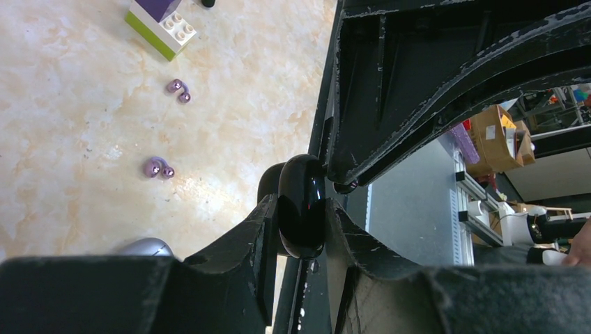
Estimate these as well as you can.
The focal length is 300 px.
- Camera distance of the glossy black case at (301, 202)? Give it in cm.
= 13.9
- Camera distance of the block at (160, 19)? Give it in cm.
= 32.6
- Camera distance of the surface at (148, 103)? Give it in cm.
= 34.0
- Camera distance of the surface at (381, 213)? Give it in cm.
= 58.2
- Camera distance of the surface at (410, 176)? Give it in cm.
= 69.7
